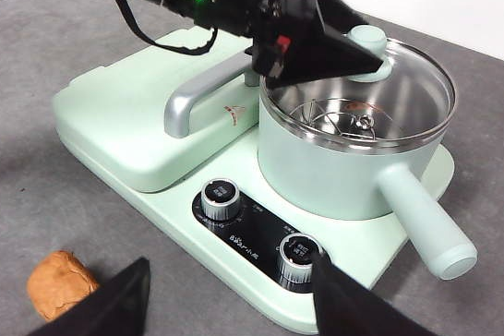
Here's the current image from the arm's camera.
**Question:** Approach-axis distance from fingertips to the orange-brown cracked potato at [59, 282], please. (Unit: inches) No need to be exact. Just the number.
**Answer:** 7

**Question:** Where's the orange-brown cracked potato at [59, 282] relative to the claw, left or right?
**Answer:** left

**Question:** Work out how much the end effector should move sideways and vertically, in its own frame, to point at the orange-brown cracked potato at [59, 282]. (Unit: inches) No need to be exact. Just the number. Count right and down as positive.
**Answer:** (-5, 5)

